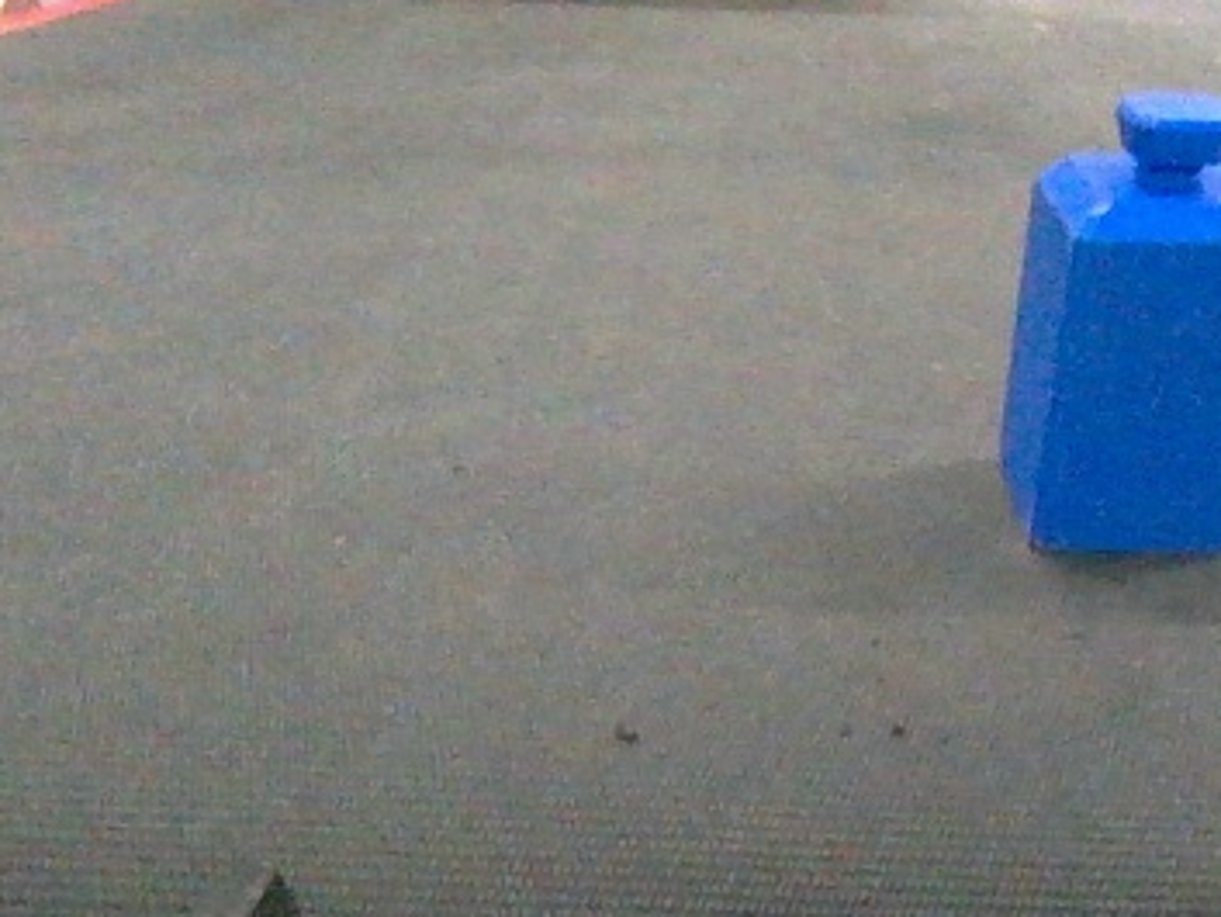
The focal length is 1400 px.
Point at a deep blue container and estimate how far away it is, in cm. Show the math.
Pixel: (1160, 254)
Endpoints: (1124, 553), (1185, 96)
Size in pixels = √((1185 - 1124)² + (553 - 96)²) = 461 px
True size ≈ 9.2 cm
Distance from the camera = focal length · true size / size in pixels = 1400 · 9.2 / 461 = 27.9 cm
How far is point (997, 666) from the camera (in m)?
0.264
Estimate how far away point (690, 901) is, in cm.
21.7
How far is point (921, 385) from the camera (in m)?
0.380
